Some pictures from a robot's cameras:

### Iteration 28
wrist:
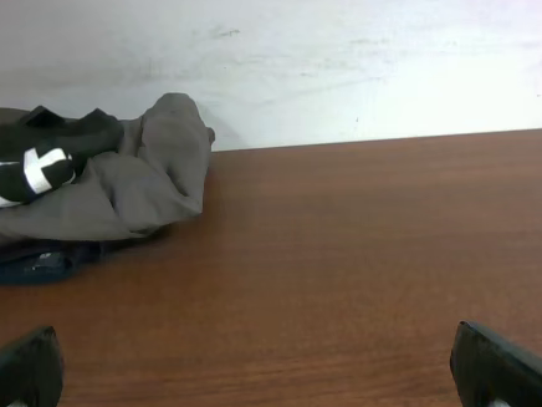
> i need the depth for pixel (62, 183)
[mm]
370
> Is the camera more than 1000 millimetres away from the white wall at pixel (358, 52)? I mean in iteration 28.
no

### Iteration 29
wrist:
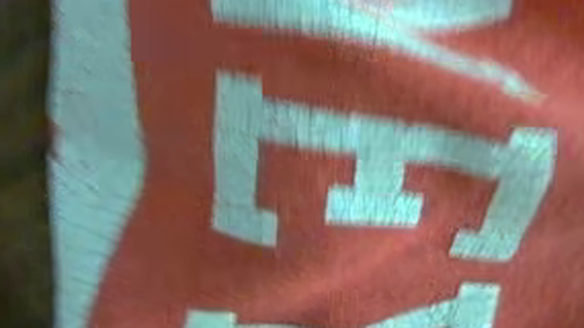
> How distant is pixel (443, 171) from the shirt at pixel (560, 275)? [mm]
23
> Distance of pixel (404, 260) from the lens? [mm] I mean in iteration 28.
379

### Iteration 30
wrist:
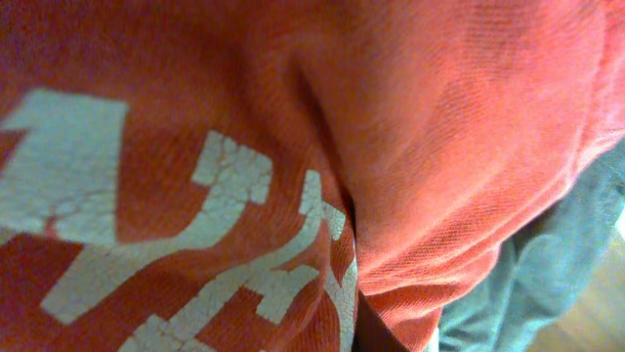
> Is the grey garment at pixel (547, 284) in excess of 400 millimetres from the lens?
no

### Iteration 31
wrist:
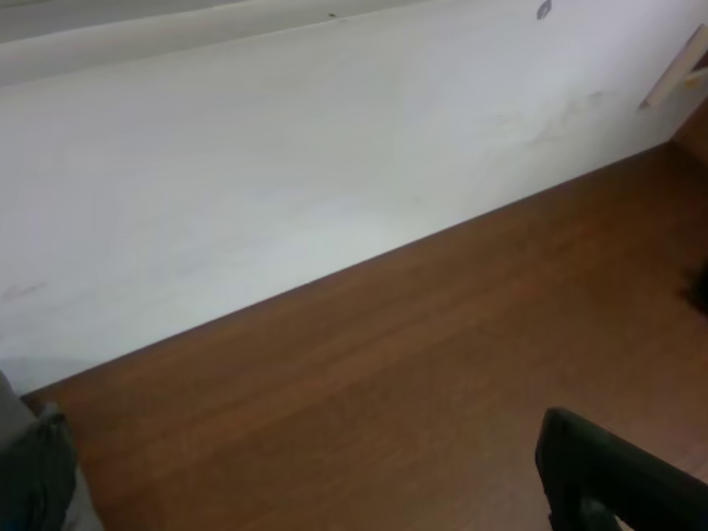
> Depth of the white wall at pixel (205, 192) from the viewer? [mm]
424
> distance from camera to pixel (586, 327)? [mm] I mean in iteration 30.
373
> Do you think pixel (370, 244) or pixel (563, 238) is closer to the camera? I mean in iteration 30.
pixel (370, 244)

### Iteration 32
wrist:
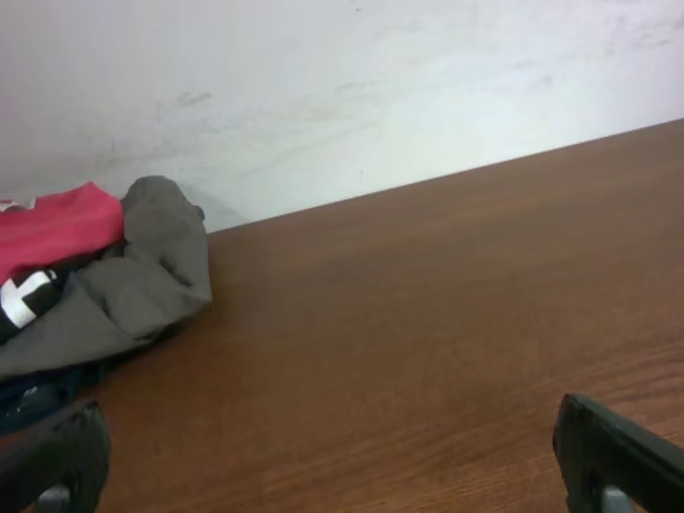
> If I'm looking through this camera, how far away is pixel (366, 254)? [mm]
498
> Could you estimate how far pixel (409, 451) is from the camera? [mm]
282
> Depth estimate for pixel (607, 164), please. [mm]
585
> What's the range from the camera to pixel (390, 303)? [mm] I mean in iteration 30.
112
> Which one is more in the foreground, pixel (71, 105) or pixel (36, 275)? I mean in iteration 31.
pixel (71, 105)
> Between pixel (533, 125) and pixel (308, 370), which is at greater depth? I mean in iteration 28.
pixel (533, 125)
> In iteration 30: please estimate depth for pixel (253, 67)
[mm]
64
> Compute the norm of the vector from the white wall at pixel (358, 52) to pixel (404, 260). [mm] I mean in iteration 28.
319
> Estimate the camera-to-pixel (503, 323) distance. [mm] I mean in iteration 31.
659
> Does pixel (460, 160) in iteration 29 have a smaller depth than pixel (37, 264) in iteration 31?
yes
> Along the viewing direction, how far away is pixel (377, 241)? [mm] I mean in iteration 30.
94
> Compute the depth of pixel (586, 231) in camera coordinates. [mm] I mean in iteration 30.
177
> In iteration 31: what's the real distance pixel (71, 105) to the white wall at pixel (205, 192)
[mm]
139
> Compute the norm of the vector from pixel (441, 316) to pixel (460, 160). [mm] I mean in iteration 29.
21
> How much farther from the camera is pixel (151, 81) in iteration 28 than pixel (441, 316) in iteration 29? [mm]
489
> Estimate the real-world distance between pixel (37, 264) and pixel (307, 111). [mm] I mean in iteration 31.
266
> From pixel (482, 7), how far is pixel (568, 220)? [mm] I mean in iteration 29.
30
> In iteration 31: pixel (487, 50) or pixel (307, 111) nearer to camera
pixel (307, 111)
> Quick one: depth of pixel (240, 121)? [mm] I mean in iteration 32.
564
